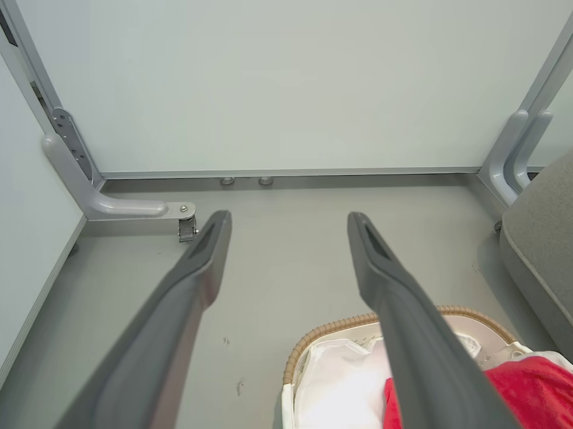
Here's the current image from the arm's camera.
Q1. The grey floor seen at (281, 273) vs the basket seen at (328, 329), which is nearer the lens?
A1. the basket

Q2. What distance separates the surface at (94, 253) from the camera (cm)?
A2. about 64.7cm

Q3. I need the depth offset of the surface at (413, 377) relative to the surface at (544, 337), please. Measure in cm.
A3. about -45.8cm

